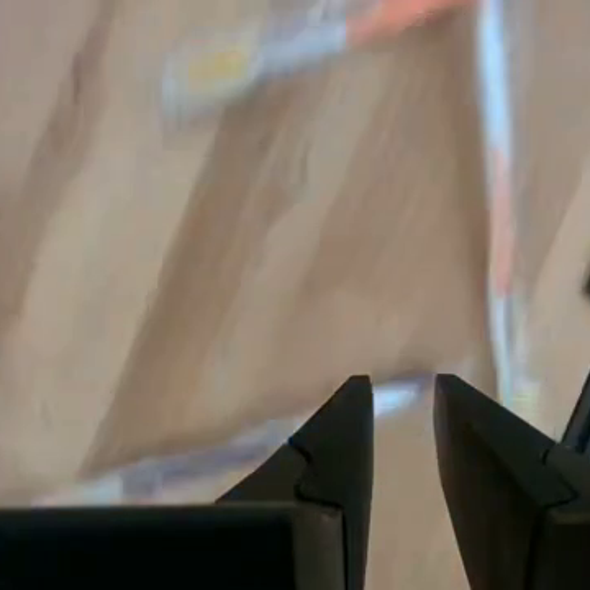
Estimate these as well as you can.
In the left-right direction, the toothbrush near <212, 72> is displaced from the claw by 5.6 centimetres left.
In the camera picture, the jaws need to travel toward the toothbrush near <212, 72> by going up.
